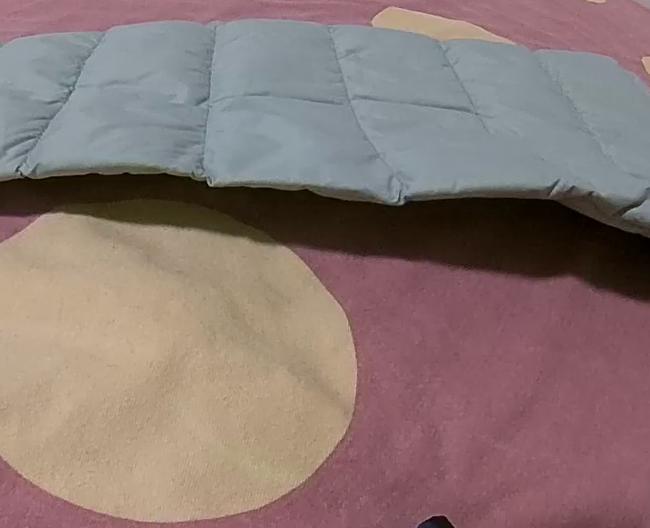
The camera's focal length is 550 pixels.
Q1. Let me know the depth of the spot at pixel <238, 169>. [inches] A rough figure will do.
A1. 6 inches

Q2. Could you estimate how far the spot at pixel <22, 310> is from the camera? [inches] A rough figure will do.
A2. 5 inches

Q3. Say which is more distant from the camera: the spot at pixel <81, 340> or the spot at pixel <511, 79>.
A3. the spot at pixel <511, 79>

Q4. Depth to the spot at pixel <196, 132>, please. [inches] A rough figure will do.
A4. 7 inches

